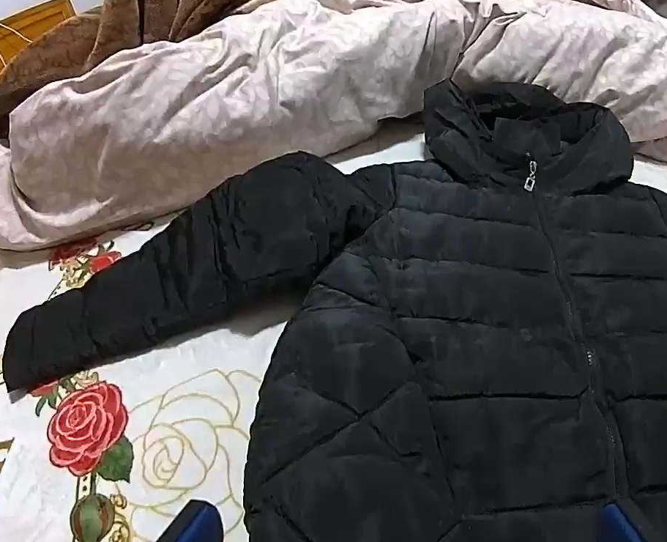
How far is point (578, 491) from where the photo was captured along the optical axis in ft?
0.759

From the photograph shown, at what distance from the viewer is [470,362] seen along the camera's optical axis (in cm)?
31.7

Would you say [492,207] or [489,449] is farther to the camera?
[492,207]

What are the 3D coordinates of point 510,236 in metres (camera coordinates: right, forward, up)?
(0.179, 0.438, 0.041)

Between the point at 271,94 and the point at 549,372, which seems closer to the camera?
the point at 549,372

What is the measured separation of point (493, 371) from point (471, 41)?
578mm

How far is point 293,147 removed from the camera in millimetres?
611

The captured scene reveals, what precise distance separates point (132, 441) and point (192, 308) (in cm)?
13.4

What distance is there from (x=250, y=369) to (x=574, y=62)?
0.655 metres

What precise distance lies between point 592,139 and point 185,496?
2.023 feet

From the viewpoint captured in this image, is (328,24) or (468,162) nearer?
(468,162)

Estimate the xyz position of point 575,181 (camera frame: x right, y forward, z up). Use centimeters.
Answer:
(29.1, 49.6, 12.5)

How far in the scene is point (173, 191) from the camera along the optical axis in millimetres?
572

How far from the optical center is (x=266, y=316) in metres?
0.420

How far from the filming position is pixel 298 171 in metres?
0.465

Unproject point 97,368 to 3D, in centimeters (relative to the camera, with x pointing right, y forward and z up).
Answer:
(-23.5, 39.3, -8.2)

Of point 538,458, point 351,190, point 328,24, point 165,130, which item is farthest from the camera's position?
point 328,24

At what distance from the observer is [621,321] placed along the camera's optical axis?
335 millimetres

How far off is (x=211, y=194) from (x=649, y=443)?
47.1 centimetres

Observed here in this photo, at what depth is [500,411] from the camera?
0.284 m

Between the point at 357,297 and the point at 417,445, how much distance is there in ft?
0.462

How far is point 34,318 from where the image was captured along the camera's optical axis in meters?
0.427

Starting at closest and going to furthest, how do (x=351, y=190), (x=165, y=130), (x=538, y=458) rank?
(x=538, y=458)
(x=351, y=190)
(x=165, y=130)
